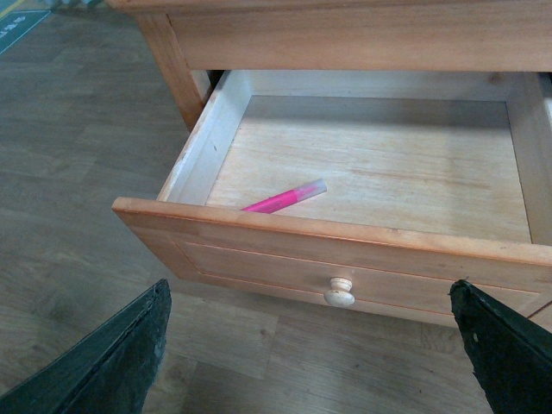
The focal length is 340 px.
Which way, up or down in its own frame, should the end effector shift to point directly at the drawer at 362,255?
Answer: down
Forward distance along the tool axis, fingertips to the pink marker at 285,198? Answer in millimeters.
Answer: ~254 mm
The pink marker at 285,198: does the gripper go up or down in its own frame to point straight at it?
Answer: down
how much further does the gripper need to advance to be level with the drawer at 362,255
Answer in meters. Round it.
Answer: ~0.12 m
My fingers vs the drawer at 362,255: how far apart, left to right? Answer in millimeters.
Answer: 52 mm to the right
